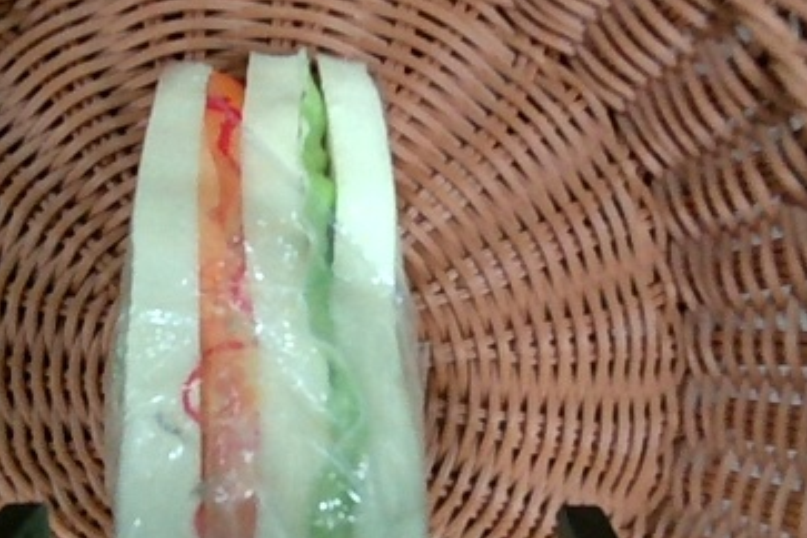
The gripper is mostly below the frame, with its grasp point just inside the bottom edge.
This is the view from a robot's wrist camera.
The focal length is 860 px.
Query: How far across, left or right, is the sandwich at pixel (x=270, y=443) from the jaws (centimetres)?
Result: Left: 0.4 centimetres
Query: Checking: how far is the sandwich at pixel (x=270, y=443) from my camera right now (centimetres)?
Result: Roughly 13.5 centimetres
